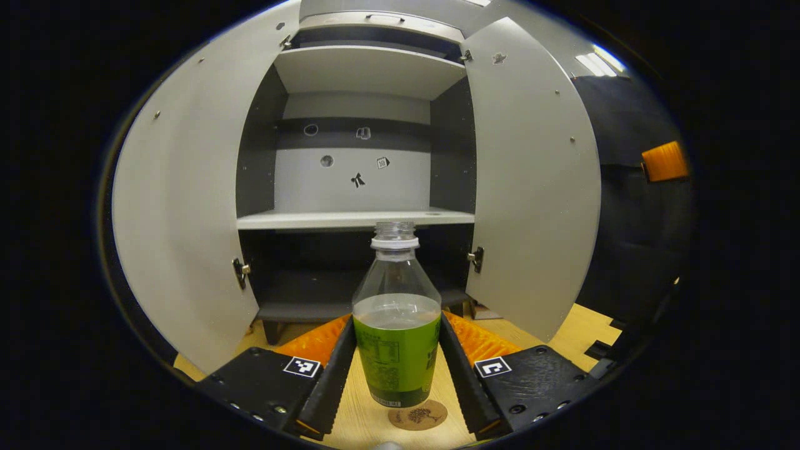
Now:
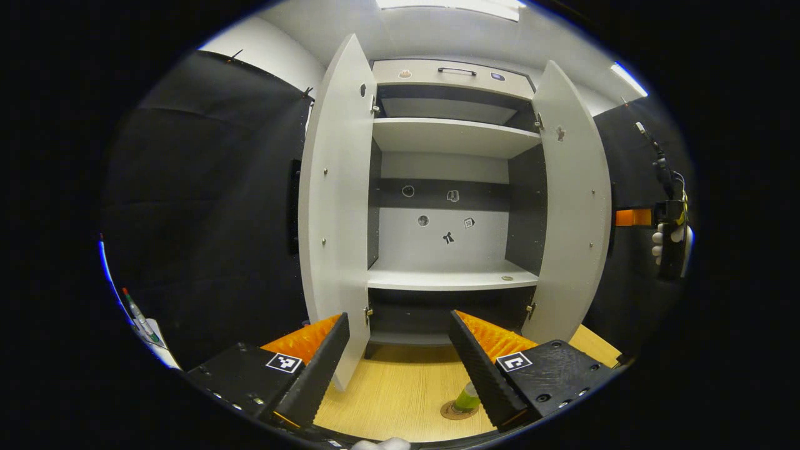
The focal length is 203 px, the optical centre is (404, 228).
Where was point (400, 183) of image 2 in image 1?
[303, 122]
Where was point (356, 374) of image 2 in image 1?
hidden
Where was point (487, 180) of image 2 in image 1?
[406, 119]
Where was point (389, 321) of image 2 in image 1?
[289, 290]
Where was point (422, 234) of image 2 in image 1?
[325, 175]
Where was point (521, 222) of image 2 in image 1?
[446, 158]
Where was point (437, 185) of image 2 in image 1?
[345, 122]
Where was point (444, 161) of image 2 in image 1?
[356, 99]
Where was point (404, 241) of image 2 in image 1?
[305, 187]
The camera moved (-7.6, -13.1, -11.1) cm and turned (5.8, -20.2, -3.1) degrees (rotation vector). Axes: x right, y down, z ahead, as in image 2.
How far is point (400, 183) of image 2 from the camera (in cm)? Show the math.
In image 1: (303, 122)
Lens distortion: too large to triangulate
Estimated depth: about 65.8 cm
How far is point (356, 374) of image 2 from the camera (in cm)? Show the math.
In image 1: hidden, so can't triangulate
Estimated depth: about 40.9 cm
